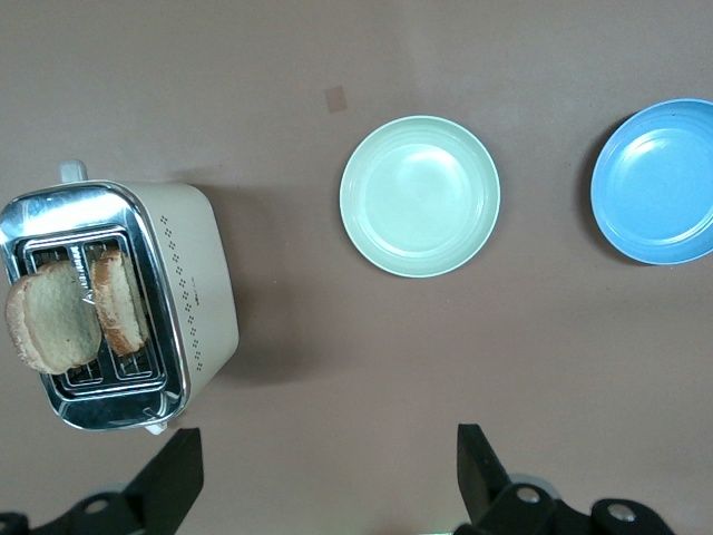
To aim the arm at the plate near [419, 194], jog it 85 millimeters right and 127 millimeters up.
To aim the arm at the toaster, jog it 250 millimeters left and 92 millimeters up.
The side offset from the fingertips to the bread slice near [56, 333] works out to 275 millimeters left.
Looking down the gripper's axis, the fingertips are behind the toaster by 242 millimeters.
Along the gripper's pointing direction, the bread slice near [56, 333] lies ahead of the fingertips by 236 millimeters.
